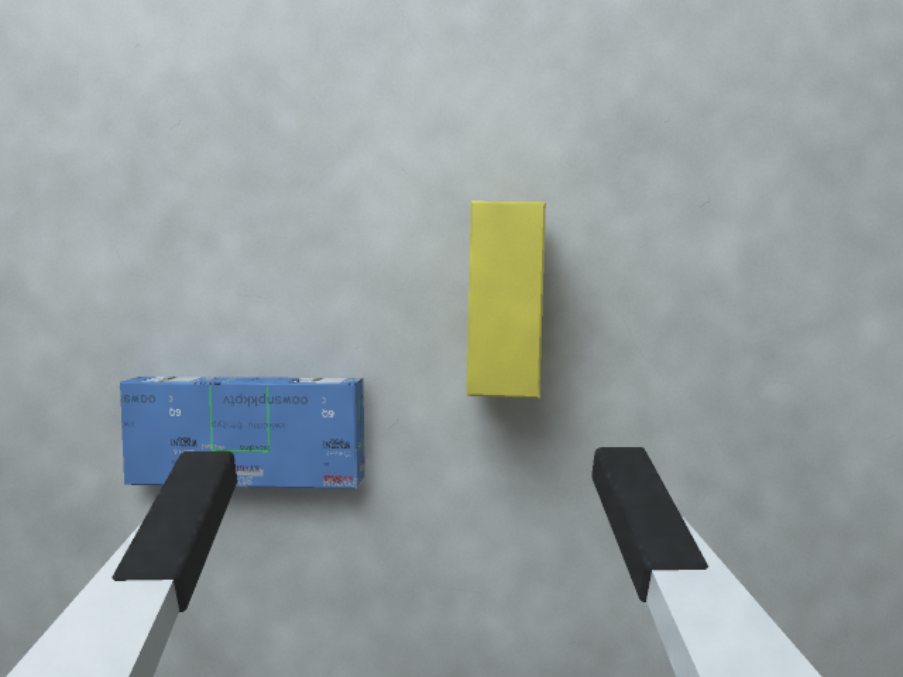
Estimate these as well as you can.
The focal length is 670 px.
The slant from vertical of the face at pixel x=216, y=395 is 90°.
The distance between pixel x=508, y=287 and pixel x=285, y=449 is 11.7 cm.
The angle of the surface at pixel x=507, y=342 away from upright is 90°.
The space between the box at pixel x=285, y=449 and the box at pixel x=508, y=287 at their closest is 4.7 cm.
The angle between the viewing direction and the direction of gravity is 6°.
